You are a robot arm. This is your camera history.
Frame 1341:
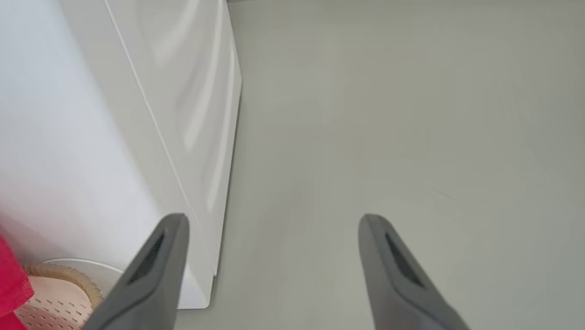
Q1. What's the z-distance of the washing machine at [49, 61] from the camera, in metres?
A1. About 0.234 m from the camera.

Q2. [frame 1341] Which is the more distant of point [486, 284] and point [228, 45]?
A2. Looks like point [228, 45].

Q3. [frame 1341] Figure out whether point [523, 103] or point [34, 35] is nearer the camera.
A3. Point [34, 35], by the look of it.

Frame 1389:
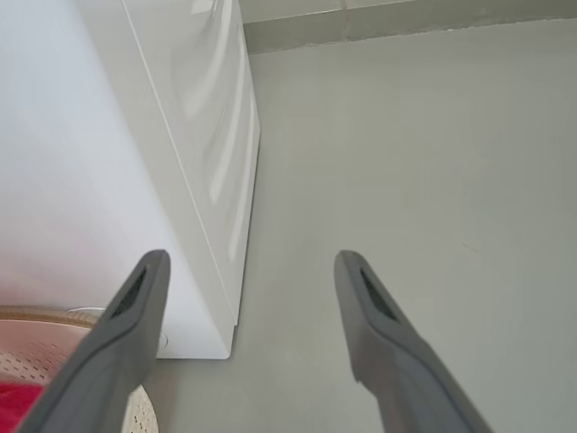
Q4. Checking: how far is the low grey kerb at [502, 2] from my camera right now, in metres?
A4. I'd estimate 0.957 m.

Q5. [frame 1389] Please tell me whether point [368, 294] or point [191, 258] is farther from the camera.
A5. The farther one is point [191, 258].

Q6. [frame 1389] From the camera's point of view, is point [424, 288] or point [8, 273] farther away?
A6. Looks like point [424, 288].

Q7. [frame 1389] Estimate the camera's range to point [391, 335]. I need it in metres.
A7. The camera is 0.080 m from point [391, 335].

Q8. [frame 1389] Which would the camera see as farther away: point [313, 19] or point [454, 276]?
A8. point [313, 19]

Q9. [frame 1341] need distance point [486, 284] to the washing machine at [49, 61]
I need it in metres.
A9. Just about 0.464 m.

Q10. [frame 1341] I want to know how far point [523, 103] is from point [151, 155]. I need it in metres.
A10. Close to 0.594 m.

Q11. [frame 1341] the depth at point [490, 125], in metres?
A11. It's about 0.659 m away.

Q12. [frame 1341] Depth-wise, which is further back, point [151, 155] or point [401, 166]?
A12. Point [401, 166].

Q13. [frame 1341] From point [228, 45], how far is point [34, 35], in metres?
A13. Roughly 0.475 m.

